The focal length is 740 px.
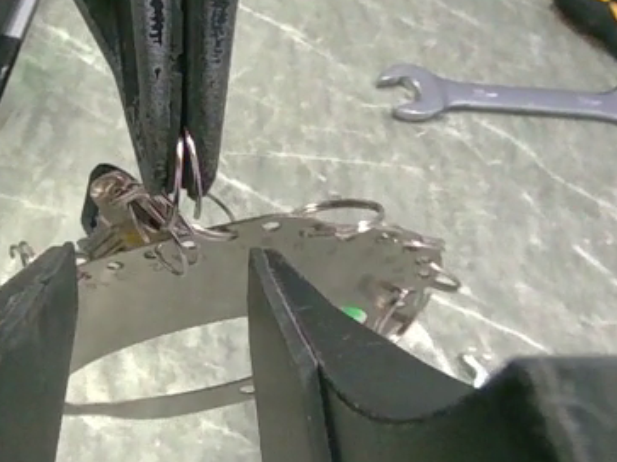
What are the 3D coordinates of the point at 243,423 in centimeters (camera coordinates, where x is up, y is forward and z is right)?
(-9.5, 37.2, -3.4)

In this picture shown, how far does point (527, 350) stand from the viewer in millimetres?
441

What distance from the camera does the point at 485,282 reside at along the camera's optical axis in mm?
456

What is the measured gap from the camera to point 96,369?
0.362m

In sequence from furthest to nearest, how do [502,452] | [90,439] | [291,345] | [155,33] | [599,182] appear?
[599,182] > [90,439] > [155,33] > [291,345] > [502,452]

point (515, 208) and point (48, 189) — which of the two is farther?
point (515, 208)

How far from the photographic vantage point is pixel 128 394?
14.21 inches

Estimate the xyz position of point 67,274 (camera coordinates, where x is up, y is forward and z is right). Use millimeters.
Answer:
(-8, 126, -43)

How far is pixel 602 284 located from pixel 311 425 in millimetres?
446

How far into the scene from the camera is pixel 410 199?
0.469 m

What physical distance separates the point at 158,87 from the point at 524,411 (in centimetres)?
10.7

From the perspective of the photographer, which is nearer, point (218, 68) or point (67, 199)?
point (218, 68)

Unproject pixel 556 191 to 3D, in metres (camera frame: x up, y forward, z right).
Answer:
(0.027, 0.506, 0.157)

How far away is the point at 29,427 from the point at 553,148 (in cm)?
47.9

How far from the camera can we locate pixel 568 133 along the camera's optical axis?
0.535 meters

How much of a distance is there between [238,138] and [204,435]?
0.181m

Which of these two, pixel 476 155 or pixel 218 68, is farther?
pixel 476 155

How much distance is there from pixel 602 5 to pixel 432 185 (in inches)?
8.55

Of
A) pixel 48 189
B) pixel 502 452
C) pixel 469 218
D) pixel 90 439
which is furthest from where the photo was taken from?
pixel 469 218

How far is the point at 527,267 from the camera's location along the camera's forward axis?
0.469 m

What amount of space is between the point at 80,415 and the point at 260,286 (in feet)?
0.866

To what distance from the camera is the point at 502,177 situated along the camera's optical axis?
1.638 ft

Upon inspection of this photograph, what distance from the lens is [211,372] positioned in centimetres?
38.0
